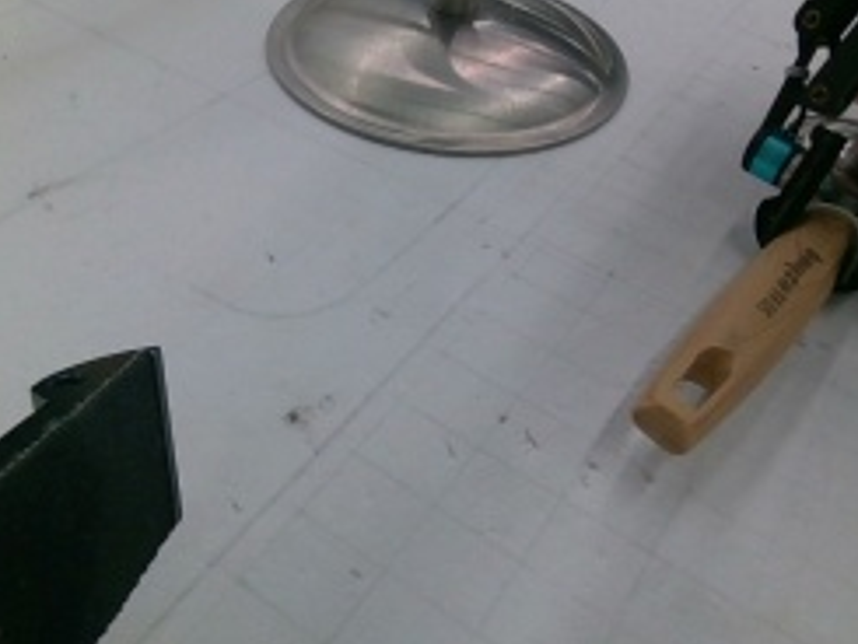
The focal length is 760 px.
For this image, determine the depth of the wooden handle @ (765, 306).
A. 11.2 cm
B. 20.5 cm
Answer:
B
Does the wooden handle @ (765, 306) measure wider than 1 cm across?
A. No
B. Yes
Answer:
B
